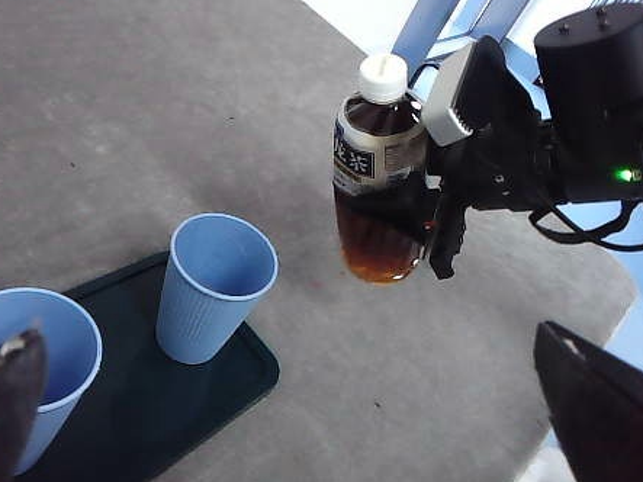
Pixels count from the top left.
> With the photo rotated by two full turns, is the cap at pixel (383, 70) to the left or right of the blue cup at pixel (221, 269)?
Right
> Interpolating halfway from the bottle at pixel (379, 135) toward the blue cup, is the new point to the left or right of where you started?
Left
